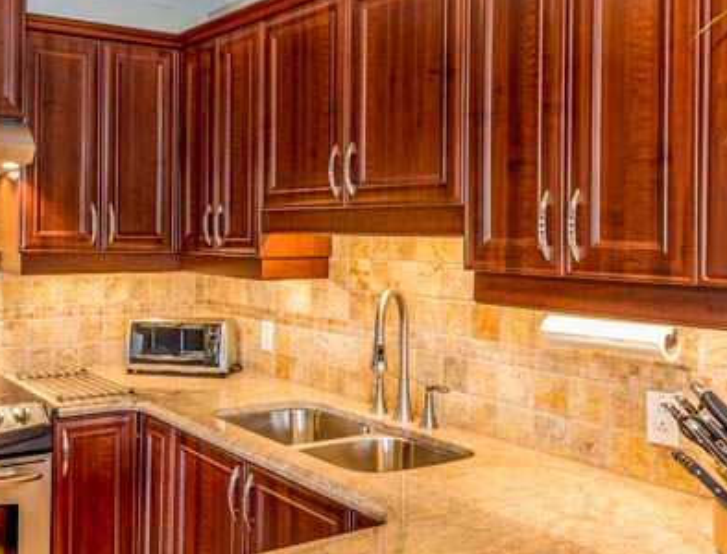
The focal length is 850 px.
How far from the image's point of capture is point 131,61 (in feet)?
10.5

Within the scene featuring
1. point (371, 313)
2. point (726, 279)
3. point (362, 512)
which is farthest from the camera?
point (371, 313)

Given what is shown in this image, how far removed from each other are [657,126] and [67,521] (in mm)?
2170

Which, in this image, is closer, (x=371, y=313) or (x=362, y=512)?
(x=362, y=512)

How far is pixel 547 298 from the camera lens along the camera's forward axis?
204cm

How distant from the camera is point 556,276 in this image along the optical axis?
1.99m

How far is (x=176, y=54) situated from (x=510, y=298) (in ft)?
6.08

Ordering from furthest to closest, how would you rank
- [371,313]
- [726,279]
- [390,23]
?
[371,313]
[390,23]
[726,279]

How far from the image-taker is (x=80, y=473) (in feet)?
9.23

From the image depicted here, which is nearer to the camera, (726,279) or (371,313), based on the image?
(726,279)

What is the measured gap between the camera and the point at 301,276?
10.2ft

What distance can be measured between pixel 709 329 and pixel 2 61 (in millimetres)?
2244

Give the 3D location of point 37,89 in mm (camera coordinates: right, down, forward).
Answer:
(-1193, -691, 2950)

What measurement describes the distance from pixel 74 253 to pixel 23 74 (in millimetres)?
705

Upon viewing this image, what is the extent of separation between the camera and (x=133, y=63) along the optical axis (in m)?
3.19

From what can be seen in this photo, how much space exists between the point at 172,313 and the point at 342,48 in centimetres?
168

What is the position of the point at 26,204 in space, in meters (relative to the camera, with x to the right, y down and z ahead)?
(-1.24, -0.27, 2.97)

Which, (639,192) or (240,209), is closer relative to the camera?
(639,192)

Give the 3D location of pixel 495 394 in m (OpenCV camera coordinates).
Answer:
(0.36, 0.33, 2.59)

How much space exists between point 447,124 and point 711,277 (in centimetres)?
76

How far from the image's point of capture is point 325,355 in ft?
10.4

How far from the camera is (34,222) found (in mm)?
2988

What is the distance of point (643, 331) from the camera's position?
6.44 feet
